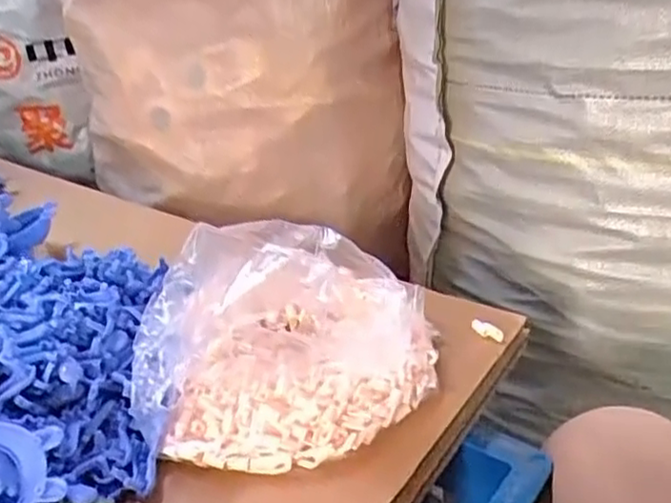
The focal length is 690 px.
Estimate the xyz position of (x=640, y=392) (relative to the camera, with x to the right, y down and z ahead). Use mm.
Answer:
(279, 129, 629)

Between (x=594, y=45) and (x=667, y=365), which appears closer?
(x=594, y=45)

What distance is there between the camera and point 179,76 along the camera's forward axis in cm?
78.8

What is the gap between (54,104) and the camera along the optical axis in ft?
3.339

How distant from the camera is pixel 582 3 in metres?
0.500

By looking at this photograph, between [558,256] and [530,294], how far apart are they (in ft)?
0.175

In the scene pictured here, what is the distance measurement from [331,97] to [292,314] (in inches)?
14.09

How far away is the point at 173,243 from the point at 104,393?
12.03 inches

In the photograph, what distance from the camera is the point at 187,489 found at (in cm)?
40.2

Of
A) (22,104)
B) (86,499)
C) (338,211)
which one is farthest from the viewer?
(22,104)

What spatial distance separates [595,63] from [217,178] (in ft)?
1.510

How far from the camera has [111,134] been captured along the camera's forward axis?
2.783ft

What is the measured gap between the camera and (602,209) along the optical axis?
1.868ft

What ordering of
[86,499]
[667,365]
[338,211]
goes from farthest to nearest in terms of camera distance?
[338,211] → [667,365] → [86,499]

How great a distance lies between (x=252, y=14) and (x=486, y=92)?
0.293 meters

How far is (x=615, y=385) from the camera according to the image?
2.089ft

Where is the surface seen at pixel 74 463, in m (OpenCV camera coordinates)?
(-0.153, 0.124, 0.402)

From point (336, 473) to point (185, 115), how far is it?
0.523 metres

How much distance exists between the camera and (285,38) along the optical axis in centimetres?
76.6

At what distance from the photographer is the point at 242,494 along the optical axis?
0.398 m

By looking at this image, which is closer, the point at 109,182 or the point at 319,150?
the point at 319,150

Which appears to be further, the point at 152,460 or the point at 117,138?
the point at 117,138

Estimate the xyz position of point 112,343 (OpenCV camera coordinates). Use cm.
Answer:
(-15.0, 6.2, 46.4)
